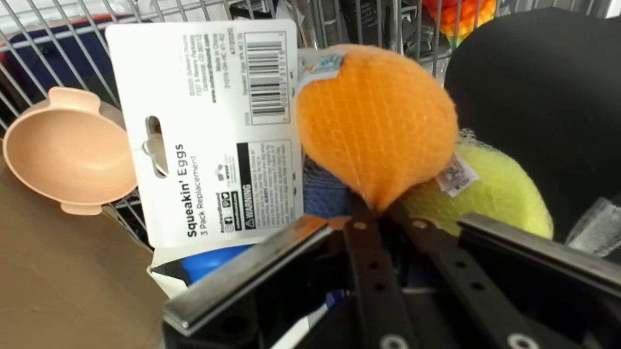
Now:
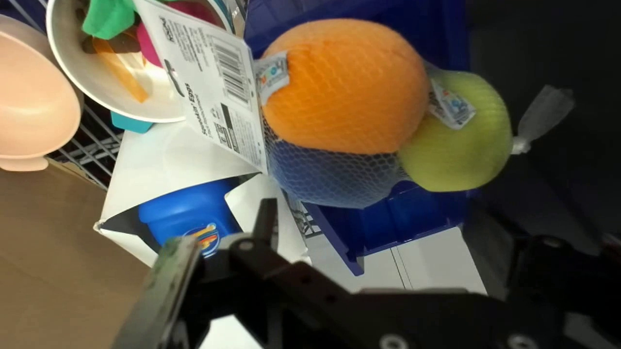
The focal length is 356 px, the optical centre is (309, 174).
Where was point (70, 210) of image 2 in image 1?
[101, 247]
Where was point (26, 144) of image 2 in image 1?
[88, 193]
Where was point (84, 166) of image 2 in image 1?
[118, 209]
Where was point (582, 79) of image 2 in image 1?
hidden
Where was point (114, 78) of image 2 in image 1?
hidden
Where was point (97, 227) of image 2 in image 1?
[149, 270]
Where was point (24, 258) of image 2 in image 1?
[64, 287]
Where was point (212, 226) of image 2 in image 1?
hidden
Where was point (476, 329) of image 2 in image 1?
on the gripper
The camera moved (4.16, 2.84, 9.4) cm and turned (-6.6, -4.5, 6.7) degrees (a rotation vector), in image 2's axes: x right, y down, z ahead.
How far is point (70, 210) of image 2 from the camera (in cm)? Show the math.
Match in image 1: (101, 247)
Lens distortion: small
Corrected for the turn = (101, 247) rotated by (6.6, 4.5, -6.7) degrees = (147, 224)
Shift in x = 147 - 70 = 77 px
Pixels from centre = 147 - 309 = -162 px
Depth = (focal length * move right - pixels from centre * move ahead) / shift = (356 * 4.16 - (-162) * 9.4) / 77 = (1480.96 - (-1522.8)) / 77 = 3003.76 / 77 = 39.0 cm
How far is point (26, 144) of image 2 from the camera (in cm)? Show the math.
Match in image 1: (88, 193)
Lens distortion: small
Corrected for the turn = (88, 193) rotated by (6.6, 4.5, -6.7) degrees = (127, 175)
Shift in x = 127 - 26 = 101 px
Pixels from centre = 127 - 309 = -182 px
Depth = (focal length * move right - pixels from centre * move ahead) / shift = (356 * 4.16 - (-182) * 9.4) / 101 = (1480.96 - (-1710.8)) / 101 = 3191.76 / 101 = 31.6 cm
